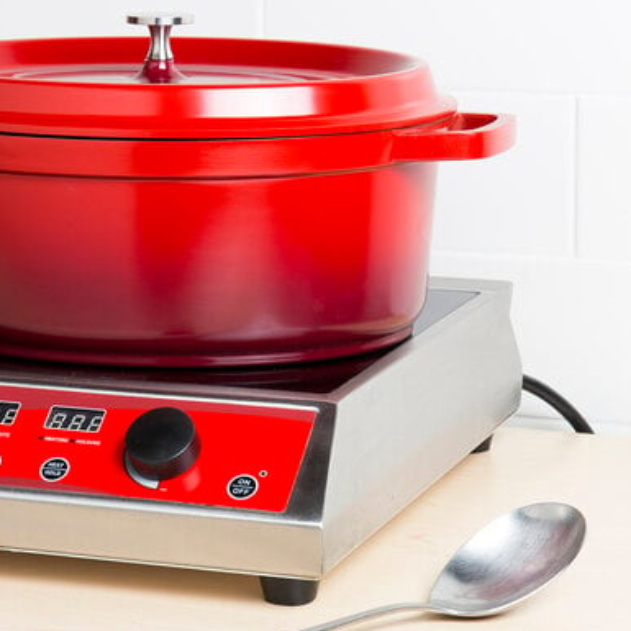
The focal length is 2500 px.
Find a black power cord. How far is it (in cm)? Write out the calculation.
Pixel: (556, 404)
Opposite edges: (523, 377), (594, 431)
Span in the image = √((594 - 523)² + (431 - 377)²) = 89 px
Real span ≈ 5.4 cm
Distance from the camera = focal length × real span / span in the image = 2500 × 5.4 / 89 = 151.7 cm
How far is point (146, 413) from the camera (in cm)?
123.5
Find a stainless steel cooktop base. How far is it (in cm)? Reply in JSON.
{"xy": [277, 548], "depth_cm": 119.6}
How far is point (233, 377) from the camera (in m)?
1.274
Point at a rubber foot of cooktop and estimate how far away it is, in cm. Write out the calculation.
Pixel: (289, 590)
Opposite edges: (261, 589), (318, 592)
Span in the image = √((318 - 261)² + (592 - 589)²) = 57 px
Real span ≈ 2.8 cm
Distance from the camera = focal length × real span / span in the image = 2500 × 2.8 / 57 = 122.8 cm
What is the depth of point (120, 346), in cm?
127.7
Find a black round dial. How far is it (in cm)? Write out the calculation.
Pixel: (161, 444)
Opposite edges: (130, 466), (192, 422)
Span in the image = √((192 - 130)² + (466 - 422)²) = 76 px
Real span ≈ 3.7 cm
Distance from the camera = focal length × real span / span in the image = 2500 × 3.7 / 76 = 121.7 cm
